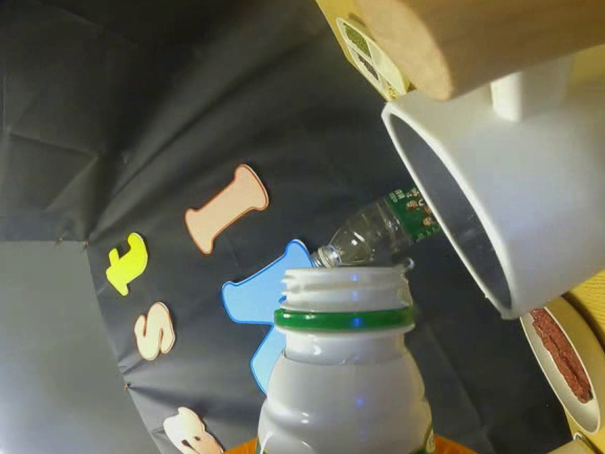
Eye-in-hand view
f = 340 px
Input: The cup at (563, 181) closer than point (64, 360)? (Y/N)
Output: Y.
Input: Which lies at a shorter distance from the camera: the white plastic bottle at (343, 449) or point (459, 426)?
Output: The white plastic bottle at (343, 449) is the nearer one.
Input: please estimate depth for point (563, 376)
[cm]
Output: 24.6 cm from the camera.
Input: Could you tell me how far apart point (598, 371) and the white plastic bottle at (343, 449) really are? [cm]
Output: About 23.1 cm.
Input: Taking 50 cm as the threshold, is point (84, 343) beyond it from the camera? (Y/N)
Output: Y.
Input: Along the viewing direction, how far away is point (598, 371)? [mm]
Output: I'd estimate 159 mm.
